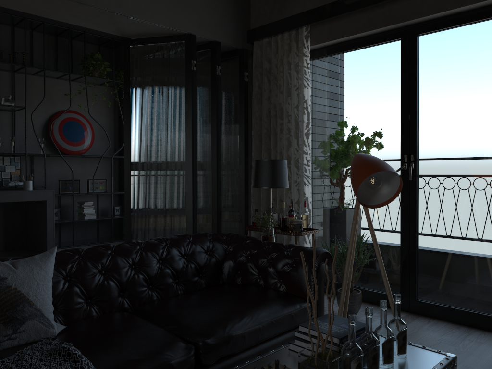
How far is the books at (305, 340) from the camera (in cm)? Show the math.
Edges: (294, 334), (358, 338)
Physical size: about 31.0 cm
Apparent size = sqrt((358 - 294)^2 + (338 - 334)^2) = 64 px
Focal length: about 430 px
Distance = focal length * physical size / apparent size = 430 * 31.0 / 64 = 208.3 cm
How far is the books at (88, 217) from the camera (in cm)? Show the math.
Edges: (77, 217), (96, 216)
Physical size: about 29.1 cm
Apparent size = sqrt((96 - 77)^2 + (217 - 216)^2) = 19 px
Distance = focal length * physical size / apparent size = 430 * 29.1 / 19 = 658.6 cm
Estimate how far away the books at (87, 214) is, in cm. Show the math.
Edges: (77, 214), (95, 214)
Physical size: about 27.6 cm
Apparent size = 95 - 77 = 18 px
Distance = focal length * physical size / apparent size = 430 * 27.6 / 18 = 659.3 cm
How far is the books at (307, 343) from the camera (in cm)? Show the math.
Edges: (290, 343), (341, 347)
Physical size: about 24.8 cm
Apparent size = sqrt((341 - 290)^2 + (347 - 343)^2) = 51 px
Distance = focal length * physical size / apparent size = 430 * 24.8 / 51 = 209.1 cm
